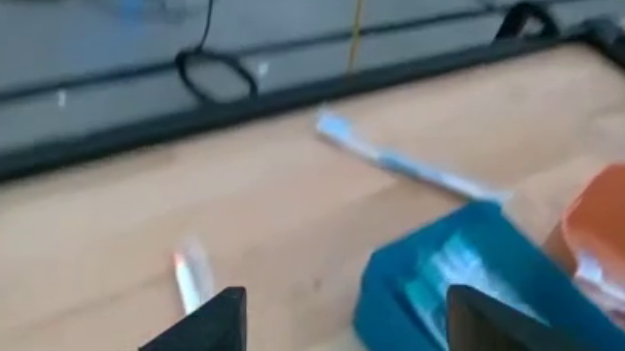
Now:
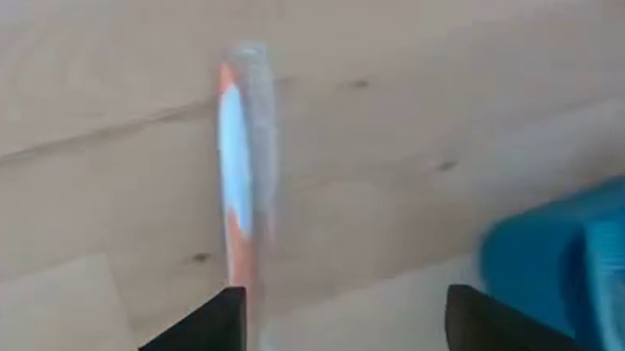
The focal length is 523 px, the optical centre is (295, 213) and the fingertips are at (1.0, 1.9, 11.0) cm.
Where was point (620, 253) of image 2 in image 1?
[425, 293]
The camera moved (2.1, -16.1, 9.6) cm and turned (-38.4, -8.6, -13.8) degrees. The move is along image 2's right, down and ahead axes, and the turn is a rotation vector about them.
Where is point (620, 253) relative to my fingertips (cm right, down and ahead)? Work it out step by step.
In image 1: (425, 293)
Lens distortion: small
With the camera's turn undone = (425, 293) rotated by (38.4, 8.6, 13.8) degrees = (556, -39)
Parallax in y = -39 - 253 = -292 px
Pixels from centre = -39 - 213 = -252 px
Depth = (focal length * move down - pixels from centre * move ahead) / parallax = (523 * (-16.1) - (-252) * 9.6) / (-292) = (-8420.3 - (-2419.2)) / (-292) = -6001.1 / (-292) = 20.6 cm
Right of the camera: about 13.0 cm
Down from the camera: about 1.6 cm
From the fingertips = (right, down, depth) - fingertips = (13.0, 1.6, 20.6) - (1.0, 1.9, 11.0) = (12.0, -0.3, 9.6) cm
Between the fingers? no
